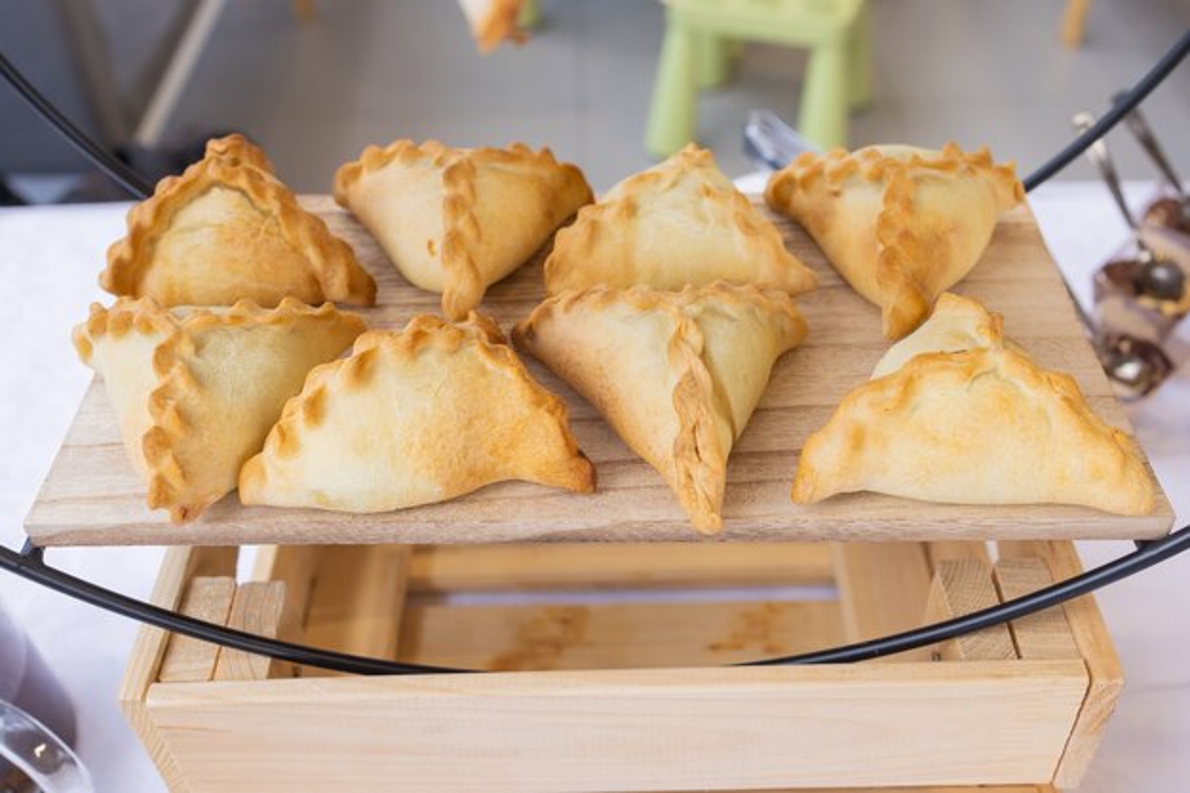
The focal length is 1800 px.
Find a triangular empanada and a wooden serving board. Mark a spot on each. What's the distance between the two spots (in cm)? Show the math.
Triangular empanada: pixel (972, 428), depth ≈ 58.9 cm
Wooden serving board: pixel (624, 482), depth ≈ 61.4 cm
Gap across the image ≈ 11.5 cm
Depth gap = 61.4 - 58.9 = 2.5 cm
Total distance = √(gap across the image² + depth gap²) = √(11.5² + 2.5²) = 11.8 cm
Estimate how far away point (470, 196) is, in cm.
66.1
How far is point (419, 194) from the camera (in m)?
0.672
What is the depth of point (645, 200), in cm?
66.5
